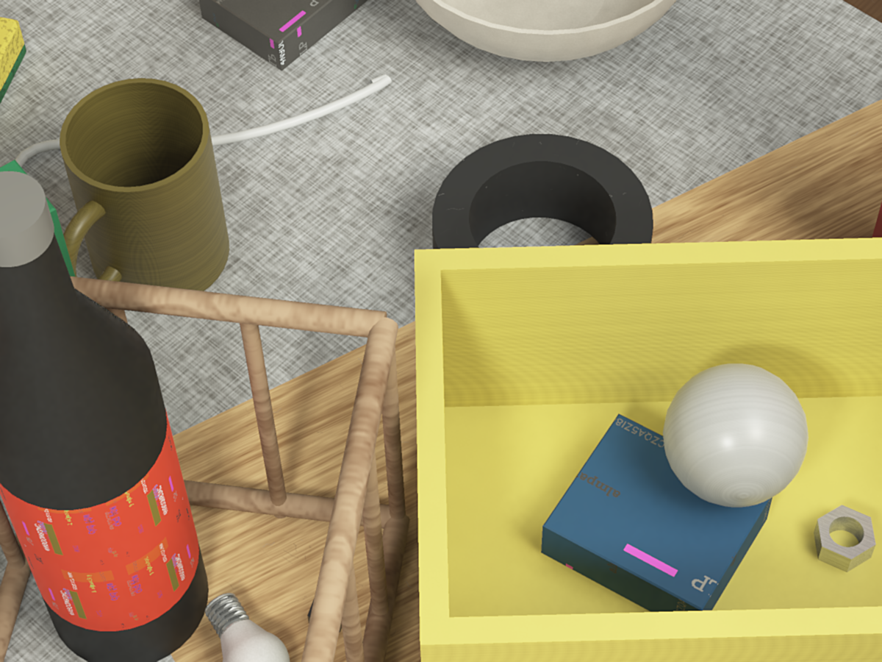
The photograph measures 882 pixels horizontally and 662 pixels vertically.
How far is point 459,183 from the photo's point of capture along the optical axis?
1.01m

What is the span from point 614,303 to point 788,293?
82 mm

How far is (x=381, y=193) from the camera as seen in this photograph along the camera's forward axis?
1.07 meters

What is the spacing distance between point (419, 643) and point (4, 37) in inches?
17.29

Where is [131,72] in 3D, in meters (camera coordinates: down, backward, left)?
(-0.150, -1.121, 0.180)

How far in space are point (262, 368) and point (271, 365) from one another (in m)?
0.16

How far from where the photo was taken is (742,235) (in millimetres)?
1046

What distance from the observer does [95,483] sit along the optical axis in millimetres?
770

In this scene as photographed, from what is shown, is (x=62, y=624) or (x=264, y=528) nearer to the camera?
(x=62, y=624)

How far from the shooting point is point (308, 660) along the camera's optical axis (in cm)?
71.4

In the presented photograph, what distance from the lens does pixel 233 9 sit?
111.5cm

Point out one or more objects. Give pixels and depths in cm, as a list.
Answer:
- box (647, 527): 90.9 cm
- bulb (242, 633): 88.5 cm

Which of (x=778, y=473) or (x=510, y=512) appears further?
(x=510, y=512)

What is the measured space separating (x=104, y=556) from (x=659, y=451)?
276 millimetres

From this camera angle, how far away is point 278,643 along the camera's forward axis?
884mm

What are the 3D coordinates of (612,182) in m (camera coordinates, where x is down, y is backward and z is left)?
(-0.078, -1.006, -0.090)

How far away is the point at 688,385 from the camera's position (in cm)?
89.2

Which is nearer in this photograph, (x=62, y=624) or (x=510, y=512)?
(x=62, y=624)
